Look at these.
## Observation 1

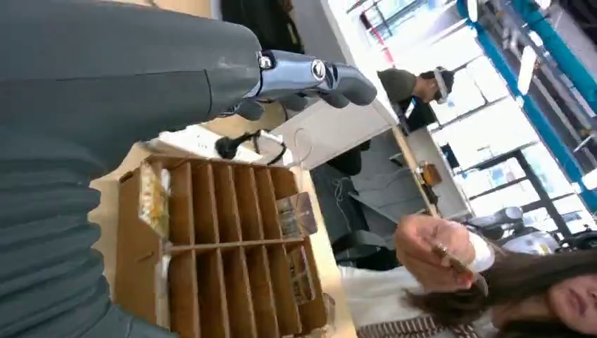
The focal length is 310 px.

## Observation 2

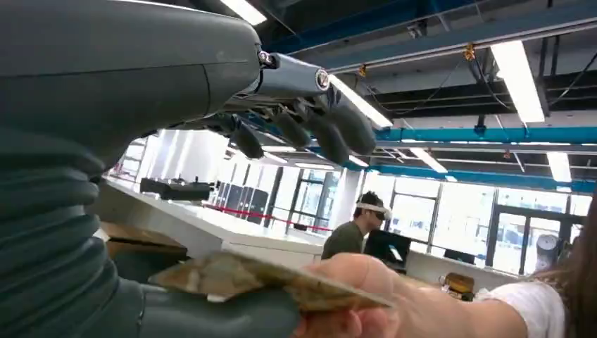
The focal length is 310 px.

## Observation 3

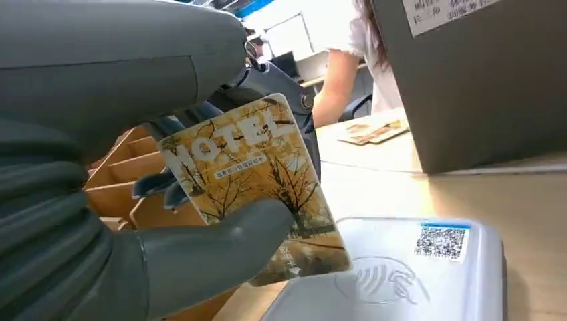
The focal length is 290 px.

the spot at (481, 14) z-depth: 176 mm.
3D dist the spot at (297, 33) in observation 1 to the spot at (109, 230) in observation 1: 755 mm.
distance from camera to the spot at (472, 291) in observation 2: 2320 mm.
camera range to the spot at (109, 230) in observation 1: 309 mm.
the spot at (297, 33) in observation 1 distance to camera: 879 mm.
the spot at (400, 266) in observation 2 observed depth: 2643 mm.
